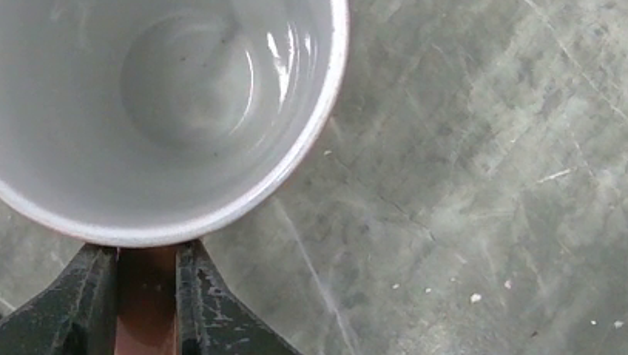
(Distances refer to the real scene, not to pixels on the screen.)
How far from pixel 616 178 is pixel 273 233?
0.367ft

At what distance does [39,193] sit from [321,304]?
0.429ft

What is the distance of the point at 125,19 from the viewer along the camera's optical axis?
0.174 meters

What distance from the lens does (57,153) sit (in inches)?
5.80

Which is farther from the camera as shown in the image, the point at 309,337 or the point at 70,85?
the point at 309,337

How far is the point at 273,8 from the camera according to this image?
6.19 inches

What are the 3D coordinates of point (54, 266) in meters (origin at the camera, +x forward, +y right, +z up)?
(0.228, -0.093, -0.032)

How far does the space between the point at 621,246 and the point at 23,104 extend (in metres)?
0.193

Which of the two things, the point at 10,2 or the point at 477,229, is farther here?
the point at 477,229

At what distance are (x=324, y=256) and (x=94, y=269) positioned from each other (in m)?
0.128

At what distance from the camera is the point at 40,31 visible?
14.8 centimetres

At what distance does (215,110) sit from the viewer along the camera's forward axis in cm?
18.9

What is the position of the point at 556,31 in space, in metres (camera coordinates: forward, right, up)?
(0.237, 0.077, 0.048)

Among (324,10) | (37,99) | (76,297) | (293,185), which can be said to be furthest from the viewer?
(293,185)

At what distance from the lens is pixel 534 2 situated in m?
0.236

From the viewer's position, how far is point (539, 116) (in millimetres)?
237

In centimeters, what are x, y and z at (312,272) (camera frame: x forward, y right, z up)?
(23.3, -0.2, -3.2)

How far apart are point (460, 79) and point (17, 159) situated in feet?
0.508

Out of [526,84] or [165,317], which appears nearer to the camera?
[165,317]

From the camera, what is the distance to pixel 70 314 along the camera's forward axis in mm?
92

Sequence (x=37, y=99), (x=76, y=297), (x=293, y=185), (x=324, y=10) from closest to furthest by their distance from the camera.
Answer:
(x=76, y=297) < (x=324, y=10) < (x=37, y=99) < (x=293, y=185)

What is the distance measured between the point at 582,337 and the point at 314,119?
0.160m

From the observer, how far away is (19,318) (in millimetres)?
89
